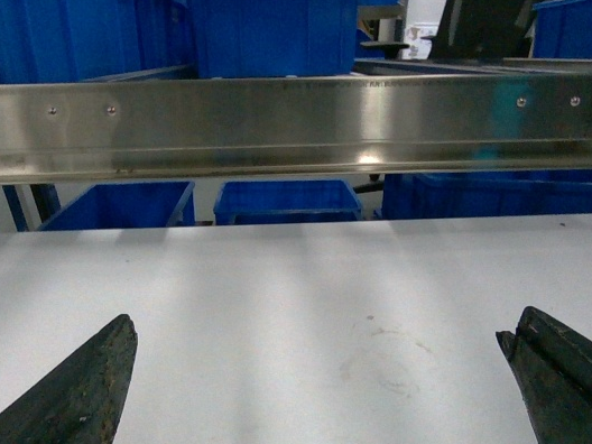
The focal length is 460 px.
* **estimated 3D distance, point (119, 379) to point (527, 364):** 87mm
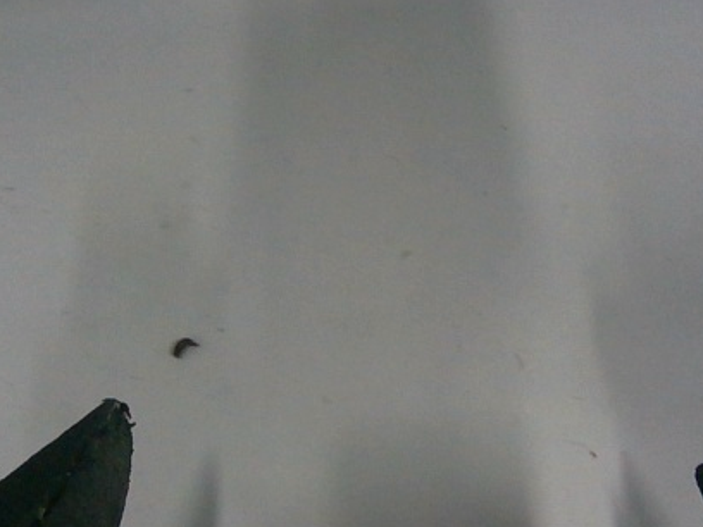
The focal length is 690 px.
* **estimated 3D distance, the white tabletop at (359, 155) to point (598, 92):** 62mm
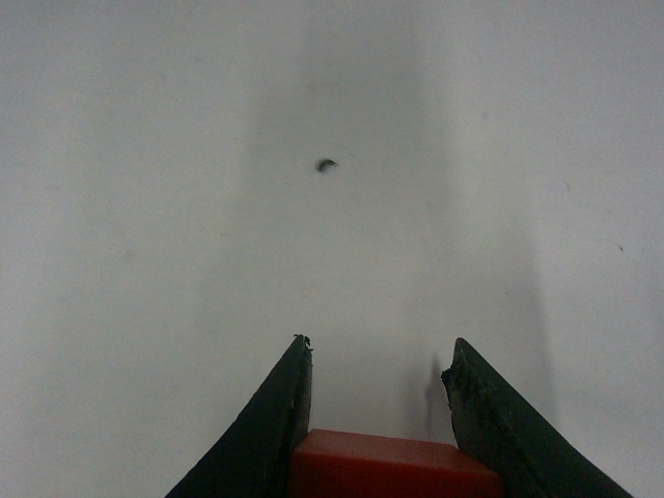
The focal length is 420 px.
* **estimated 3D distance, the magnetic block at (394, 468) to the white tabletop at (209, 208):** 102mm
